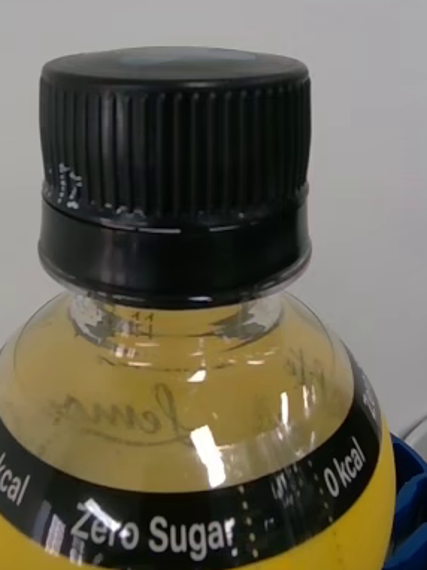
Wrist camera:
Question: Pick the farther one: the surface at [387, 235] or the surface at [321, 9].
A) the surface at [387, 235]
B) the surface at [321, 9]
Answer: A

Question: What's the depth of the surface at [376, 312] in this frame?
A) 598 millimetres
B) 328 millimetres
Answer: B

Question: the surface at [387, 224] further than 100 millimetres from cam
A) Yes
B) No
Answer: A

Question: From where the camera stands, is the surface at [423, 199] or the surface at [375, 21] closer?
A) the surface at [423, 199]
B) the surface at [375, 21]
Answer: B

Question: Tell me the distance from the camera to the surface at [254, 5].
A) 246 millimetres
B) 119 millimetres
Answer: A

